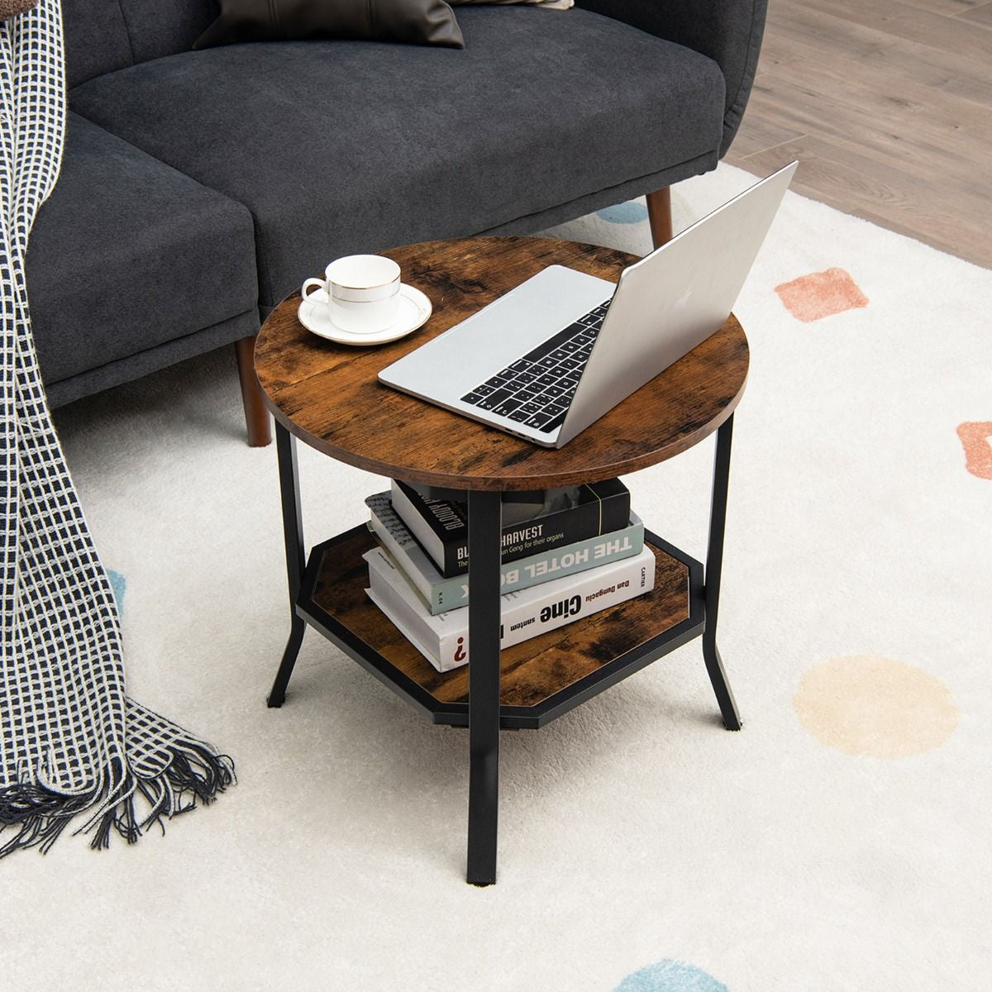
How far back from the black hardcover book at (519,521) is the sofa cushion at (417,130) along the optical axis?
(A) 61 cm (B) 141 cm (C) 213 cm (D) 93 cm
(A)
Checking: how far is the sofa cushion at (417,130) from the black hardcover book at (519,521)?
(A) 165 cm (B) 80 cm (C) 115 cm
(B)
What is the depth value of the laptop keyboard?
(A) 87 cm (B) 181 cm
(B)
Does the silver laptop sit beyond the 400 cm mark from the camera?
(A) Yes (B) No
(B)
What depth does the camera see point (88,122) at?
(A) 255 cm (B) 55 cm (C) 118 cm
(A)
Is point (608,455) set back farther from the camera than point (565,264)?
(A) Yes (B) No
(B)
point (188,474) further from lens than the white book at (512,605)
(A) Yes (B) No
(A)
